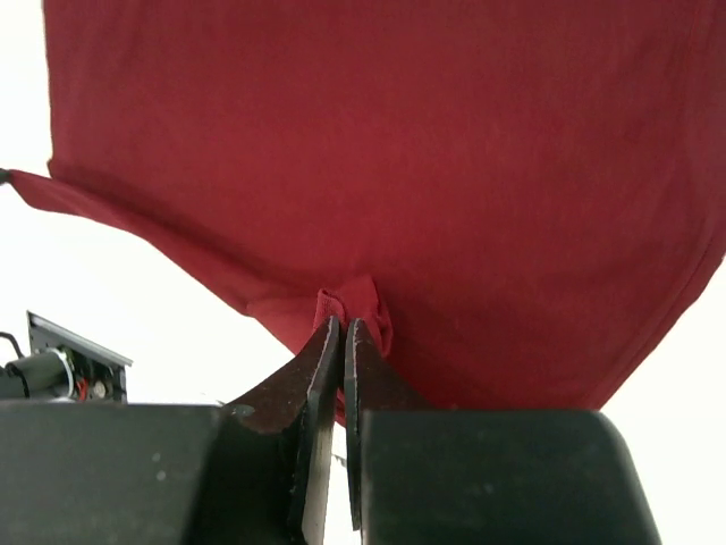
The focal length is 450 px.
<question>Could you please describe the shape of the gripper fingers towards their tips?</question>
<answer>Tapered, narrowing to the tips</answer>
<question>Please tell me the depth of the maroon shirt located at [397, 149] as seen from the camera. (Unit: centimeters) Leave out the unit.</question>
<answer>28.7</answer>
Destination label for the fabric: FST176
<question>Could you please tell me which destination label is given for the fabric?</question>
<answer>FST176</answer>
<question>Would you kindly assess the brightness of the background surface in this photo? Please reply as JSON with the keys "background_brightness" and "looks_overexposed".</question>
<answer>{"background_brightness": "very bright", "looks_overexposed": true}</answer>
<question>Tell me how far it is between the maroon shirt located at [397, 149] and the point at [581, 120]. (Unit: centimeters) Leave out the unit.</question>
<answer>10.8</answer>
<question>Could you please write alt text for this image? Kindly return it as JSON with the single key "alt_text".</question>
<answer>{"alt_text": "A dark two-fingered gripper at a fold of deep red fabric spread over a bright white surface."}</answer>
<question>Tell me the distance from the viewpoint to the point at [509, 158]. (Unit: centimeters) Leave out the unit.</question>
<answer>25.2</answer>
